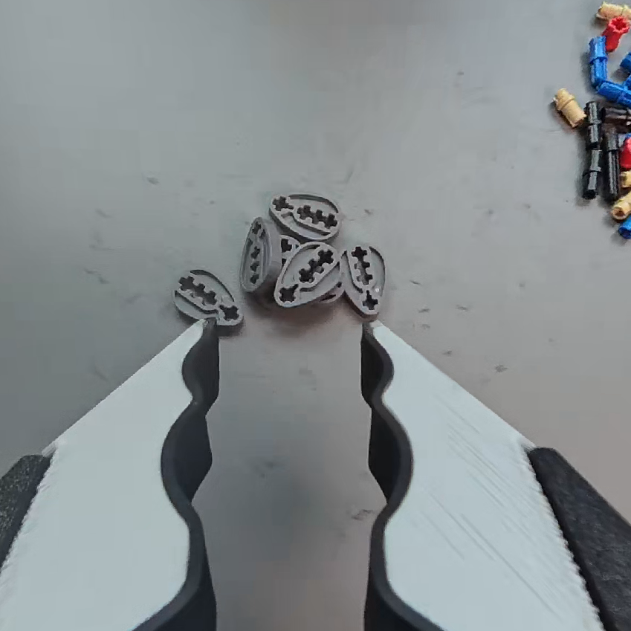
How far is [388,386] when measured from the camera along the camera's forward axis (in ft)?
0.37

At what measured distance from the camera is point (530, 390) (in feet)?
0.58

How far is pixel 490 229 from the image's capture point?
0.643ft

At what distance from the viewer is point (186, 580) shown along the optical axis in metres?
0.07

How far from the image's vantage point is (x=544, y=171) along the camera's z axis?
0.20 metres

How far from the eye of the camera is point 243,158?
199mm

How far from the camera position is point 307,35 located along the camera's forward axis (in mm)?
218

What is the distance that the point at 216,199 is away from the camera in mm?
194

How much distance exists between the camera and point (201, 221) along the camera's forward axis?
191 millimetres
